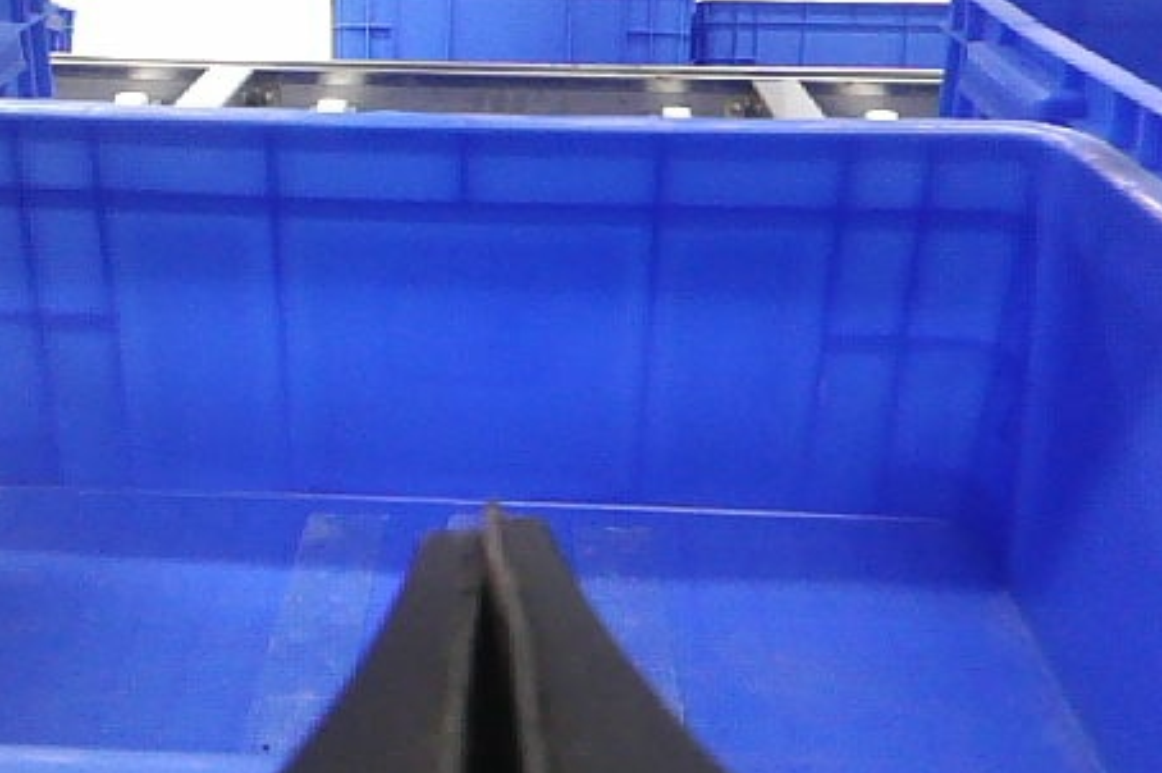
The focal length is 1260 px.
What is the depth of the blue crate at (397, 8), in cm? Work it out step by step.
Physical size ~ 42.7 cm
Edge pixels: (333, 8), (691, 13)
Size in pixels = sqrt((691 - 333)**2 + (13 - 8)**2) = 358 px
Depth = focal length * physical size / size in pixels = 1260 * 42.7 / 358 = 150.3 cm
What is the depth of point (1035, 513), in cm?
43.9
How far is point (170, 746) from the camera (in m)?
0.391
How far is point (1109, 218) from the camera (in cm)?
39.6
